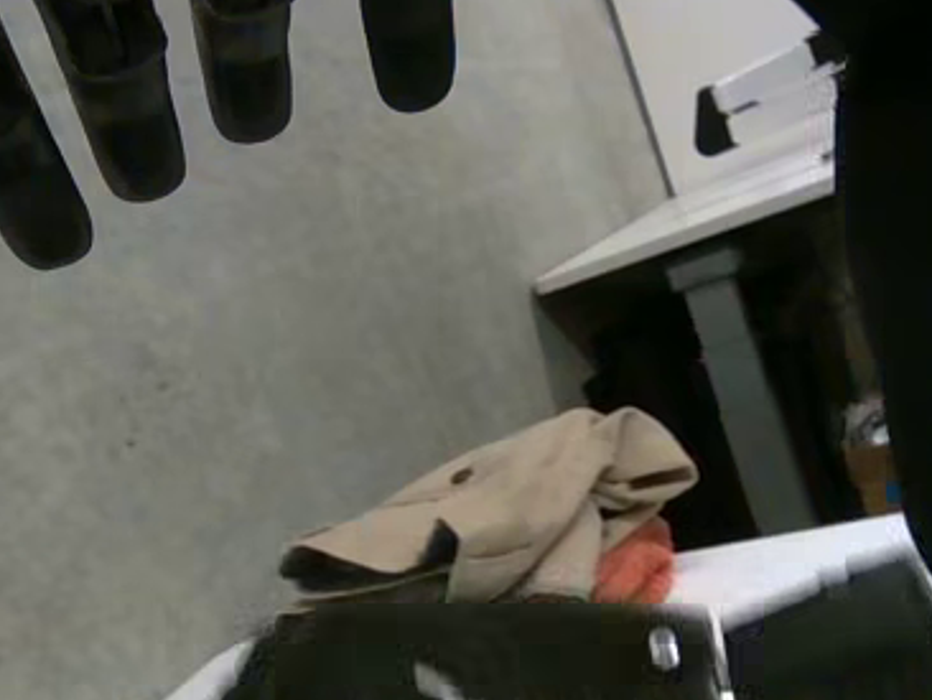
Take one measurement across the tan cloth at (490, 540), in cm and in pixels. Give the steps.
Actual size ≈ 23.2 cm
Edges: (357, 595), (689, 459)
Apparent size = √((689 - 357)² + (595 - 459)²) = 359 px
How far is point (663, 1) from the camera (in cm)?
233.5
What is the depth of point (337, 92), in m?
1.317
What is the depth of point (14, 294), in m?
0.820
